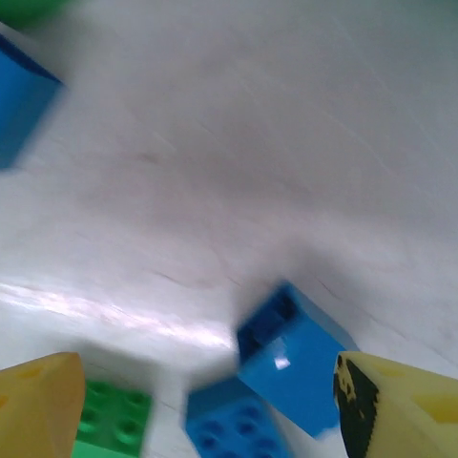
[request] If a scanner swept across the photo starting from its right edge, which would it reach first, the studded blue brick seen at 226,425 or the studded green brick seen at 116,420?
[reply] The studded blue brick.
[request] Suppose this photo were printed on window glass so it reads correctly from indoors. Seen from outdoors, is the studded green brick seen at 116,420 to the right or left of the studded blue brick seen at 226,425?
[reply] Right.
